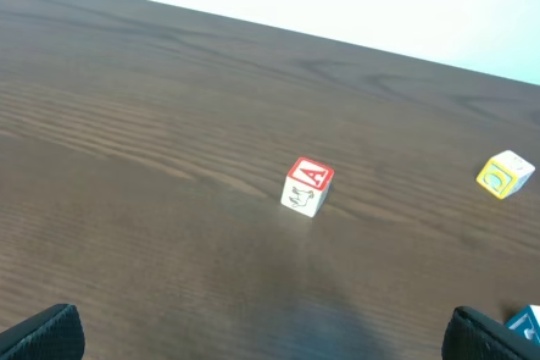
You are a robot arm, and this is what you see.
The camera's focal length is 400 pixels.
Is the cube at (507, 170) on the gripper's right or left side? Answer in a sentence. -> From the hand's current position, the cube at (507, 170) is to the right.
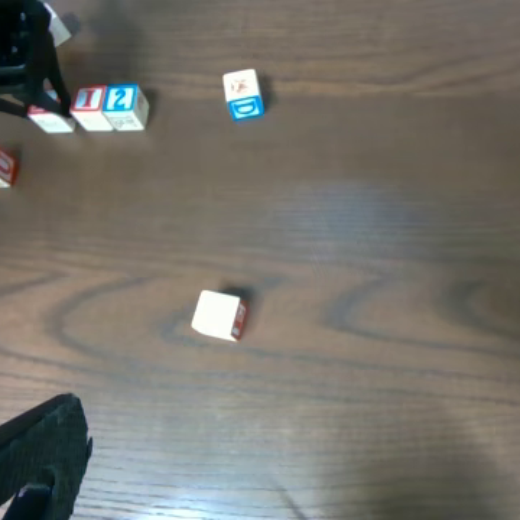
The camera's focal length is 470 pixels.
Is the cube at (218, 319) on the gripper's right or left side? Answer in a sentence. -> From the hand's current position, the cube at (218, 319) is to the left.
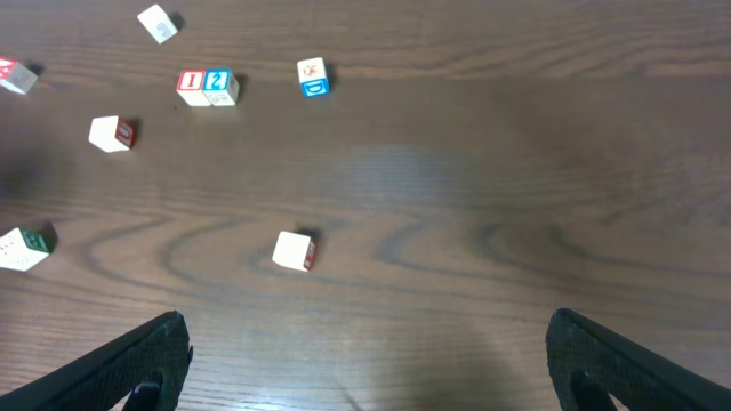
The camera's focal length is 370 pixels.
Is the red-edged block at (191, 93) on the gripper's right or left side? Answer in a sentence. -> From the hand's current position, the red-edged block at (191, 93) is to the left.
